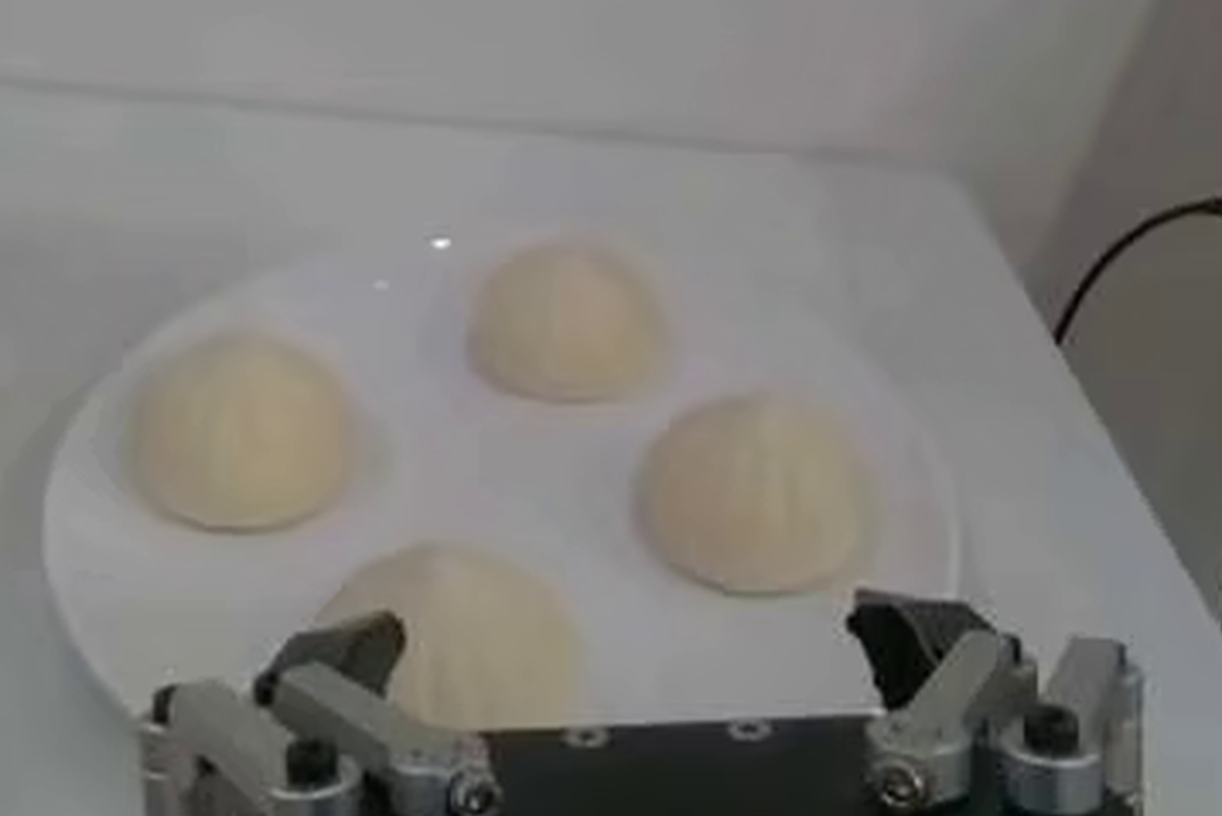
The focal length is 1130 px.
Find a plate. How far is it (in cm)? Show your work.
Pixel: (496, 472)
Edges: (52, 477), (947, 477)
Size in pixels = 947 - 52 = 895 px
Actual size ≈ 31.5 cm
Distance = focal length · actual size / size in pixels = 1130 · 31.5 / 895 = 39.8 cm
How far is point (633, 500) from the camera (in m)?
0.422
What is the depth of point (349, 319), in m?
0.499
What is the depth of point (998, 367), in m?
0.526
